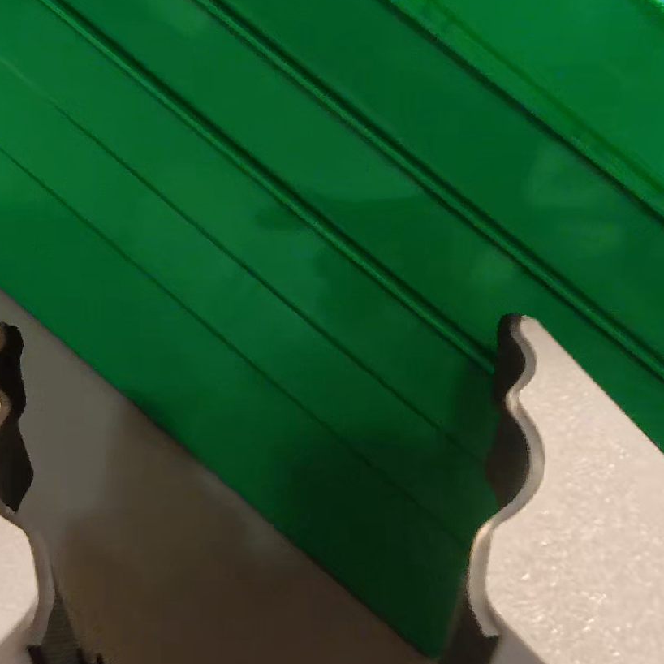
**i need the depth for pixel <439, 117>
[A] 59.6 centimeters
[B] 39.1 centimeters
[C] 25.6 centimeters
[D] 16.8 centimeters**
D

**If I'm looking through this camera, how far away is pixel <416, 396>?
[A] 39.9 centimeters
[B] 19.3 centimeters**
B

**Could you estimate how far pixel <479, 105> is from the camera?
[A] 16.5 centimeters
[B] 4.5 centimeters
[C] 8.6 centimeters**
A

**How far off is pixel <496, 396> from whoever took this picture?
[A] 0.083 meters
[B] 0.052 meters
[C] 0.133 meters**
C

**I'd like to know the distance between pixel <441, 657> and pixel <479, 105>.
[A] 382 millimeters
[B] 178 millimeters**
B

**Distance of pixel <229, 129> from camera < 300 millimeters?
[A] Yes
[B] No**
A

